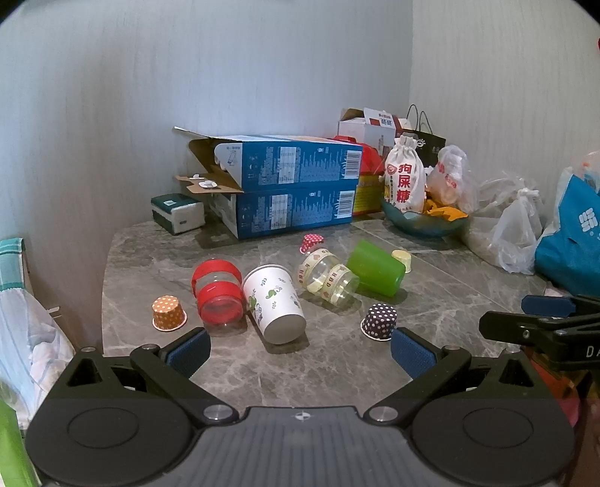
If the goal is to get the teal bowl seen at (415, 224) nearer the photo's vertical midline, should I tap its left or right side?
A: right B: left
A

If the gripper drifted off the green plastic cup seen at (380, 272) and ended up over the white paper cup seen at (269, 293), which way did it drift, right or left?
A: right B: left
B

If the photo were rotated 90 degrees clockwise, would the orange dotted cup seen at (169, 317) appear below or above the green plastic cup seen at (380, 272)?
A: below B: above
B

On which side should I place a label so it sits over the teal bowl seen at (415, 224), right or left?
A: right B: left
A

